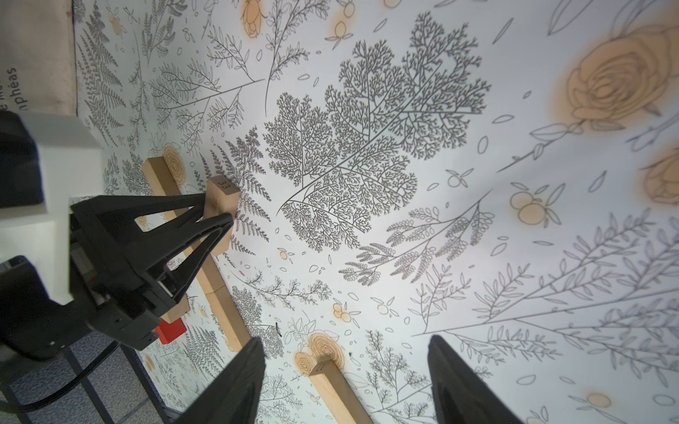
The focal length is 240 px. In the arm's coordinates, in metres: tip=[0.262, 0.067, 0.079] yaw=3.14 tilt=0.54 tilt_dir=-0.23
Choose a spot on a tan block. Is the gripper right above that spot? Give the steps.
Tan block: pixel (326, 377)
Spot straight below the gripper: (400, 262)
Gap right in the picture ≈ -0.053 m
Gap up in the picture ≈ -0.117 m
Picture right, in the arm's axes = (cos(yaw), sin(yaw)) = (cos(3.14), sin(3.14)) = (-1.000, 0.002)
Picture up, in the arm's axes = (-sin(yaw), cos(yaw)) = (-0.002, -1.000)
Move = gap right × picture right + gap up × picture up = -0.053 × (-1.000, 0.002) + (-0.117) × (-0.002, -1.000) = (0.053, 0.117) m
New position = tip + move = (0.262, 0.067) + (0.053, 0.117) = (0.315, 0.184) m
Distance to move = √(0.053² + 0.117²) = 0.128 m
Lined up (within 0.02 m)? 0.128 ≥ 0.02, so no
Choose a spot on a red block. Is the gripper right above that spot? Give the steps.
Red block: pixel (173, 330)
Spot straight below the gripper: (400, 262)
Gap right in the picture ≈ -0.342 m
Gap up in the picture ≈ -0.208 m
Picture right, in the arm's axes = (cos(yaw), sin(yaw)) = (cos(3.14), sin(3.14)) = (-1.000, 0.002)
Picture up, in the arm's axes = (-sin(yaw), cos(yaw)) = (-0.002, -1.000)
Move = gap right × picture right + gap up × picture up = -0.342 × (-1.000, 0.002) + (-0.208) × (-0.002, -1.000) = (0.342, 0.207) m
New position = tip + move = (0.262, 0.067) + (0.342, 0.207) = (0.604, 0.274) m
Distance to move = √(0.342² + 0.207²) = 0.400 m
Lined up (within 0.02 m)? 0.400 ≥ 0.02, so no
